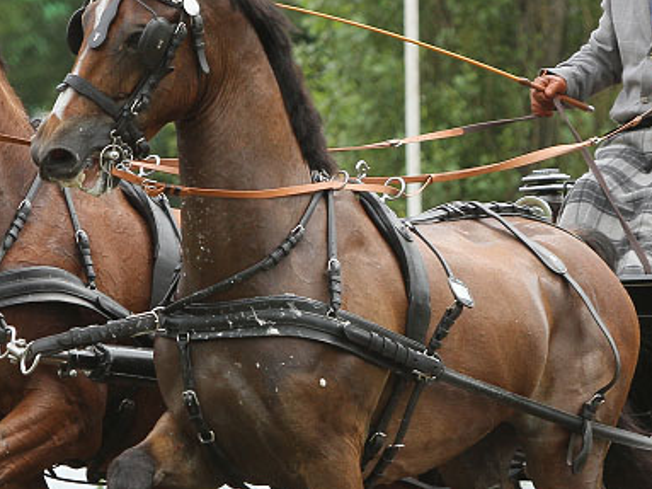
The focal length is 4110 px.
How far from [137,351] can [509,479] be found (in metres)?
1.88

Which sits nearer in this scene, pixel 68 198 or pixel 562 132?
pixel 68 198

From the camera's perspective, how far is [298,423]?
445 inches

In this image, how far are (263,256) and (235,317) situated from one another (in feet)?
0.94

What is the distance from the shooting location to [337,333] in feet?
37.4

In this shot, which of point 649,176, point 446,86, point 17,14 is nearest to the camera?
point 649,176

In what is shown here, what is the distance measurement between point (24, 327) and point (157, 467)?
3.61ft

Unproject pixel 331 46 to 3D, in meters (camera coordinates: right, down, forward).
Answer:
(0.04, -1.66, 34.74)

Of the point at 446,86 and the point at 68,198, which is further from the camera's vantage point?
the point at 446,86

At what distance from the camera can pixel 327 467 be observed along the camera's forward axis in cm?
1136

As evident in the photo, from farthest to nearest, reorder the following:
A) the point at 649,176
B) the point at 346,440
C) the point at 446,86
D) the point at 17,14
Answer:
the point at 17,14 → the point at 446,86 → the point at 649,176 → the point at 346,440

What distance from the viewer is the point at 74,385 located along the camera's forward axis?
40.6 feet

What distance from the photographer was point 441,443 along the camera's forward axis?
12.4m

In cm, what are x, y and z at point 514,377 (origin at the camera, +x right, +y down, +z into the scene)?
(59, 41, 1282)

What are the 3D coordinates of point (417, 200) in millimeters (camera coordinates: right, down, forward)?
(677, -326, 30313)

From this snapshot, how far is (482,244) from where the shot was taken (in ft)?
43.4

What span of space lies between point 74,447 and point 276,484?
93 centimetres

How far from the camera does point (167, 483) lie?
11.4m

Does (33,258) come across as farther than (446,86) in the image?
No

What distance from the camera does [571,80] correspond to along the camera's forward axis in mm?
14925

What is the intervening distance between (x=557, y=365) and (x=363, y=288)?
5.15 ft

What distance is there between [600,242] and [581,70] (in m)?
1.10

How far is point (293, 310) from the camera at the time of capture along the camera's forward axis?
37.1 feet
